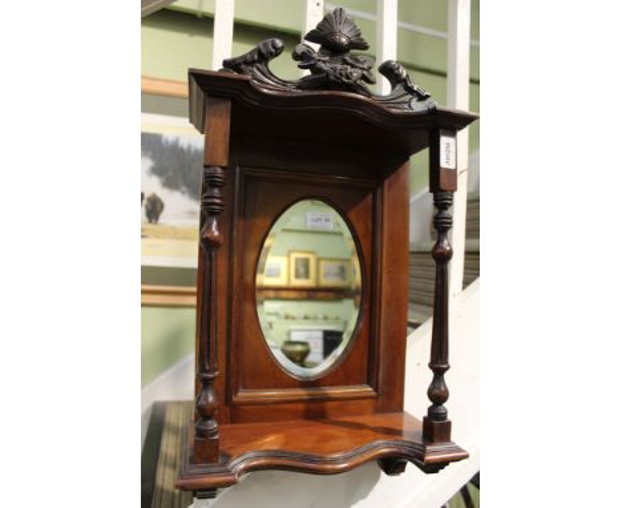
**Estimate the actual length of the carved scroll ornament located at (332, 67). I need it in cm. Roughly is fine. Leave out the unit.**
27

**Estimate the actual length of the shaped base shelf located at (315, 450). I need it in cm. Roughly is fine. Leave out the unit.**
36

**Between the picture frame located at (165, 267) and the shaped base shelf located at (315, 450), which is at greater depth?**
picture frame

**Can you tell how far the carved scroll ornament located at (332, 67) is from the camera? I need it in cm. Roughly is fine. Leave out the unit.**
70

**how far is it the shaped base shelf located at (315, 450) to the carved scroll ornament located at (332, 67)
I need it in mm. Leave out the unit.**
491

